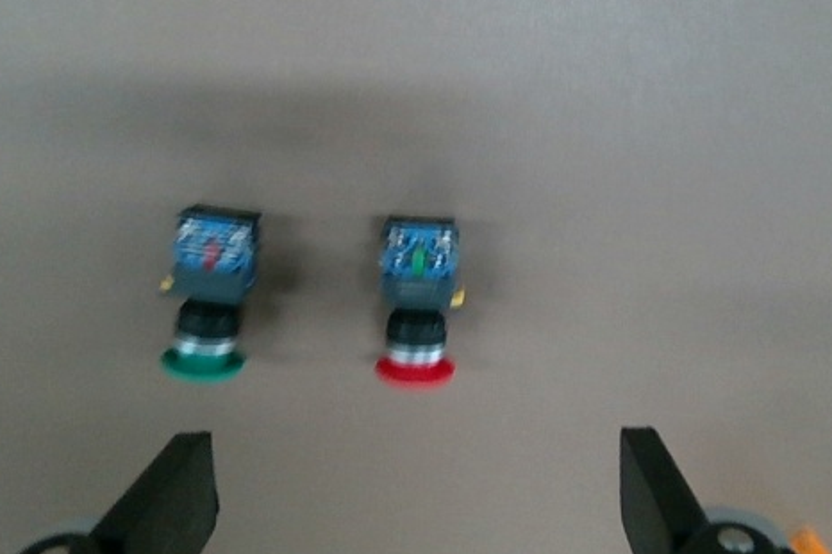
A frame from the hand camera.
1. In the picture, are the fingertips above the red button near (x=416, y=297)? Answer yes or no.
no
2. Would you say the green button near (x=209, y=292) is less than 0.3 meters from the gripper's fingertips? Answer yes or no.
yes
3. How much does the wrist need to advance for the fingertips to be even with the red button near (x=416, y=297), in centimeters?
16.1
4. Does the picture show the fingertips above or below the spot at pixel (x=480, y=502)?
above
